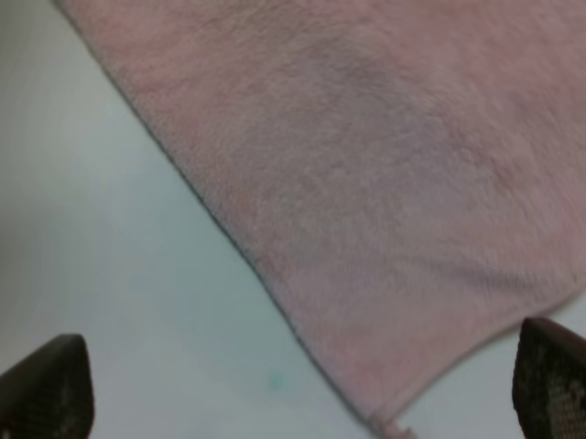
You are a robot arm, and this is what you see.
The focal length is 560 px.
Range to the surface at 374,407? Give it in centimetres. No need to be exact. about 28 cm
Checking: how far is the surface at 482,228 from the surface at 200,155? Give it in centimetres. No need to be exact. about 14 cm
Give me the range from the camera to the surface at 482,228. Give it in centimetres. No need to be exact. about 27 cm
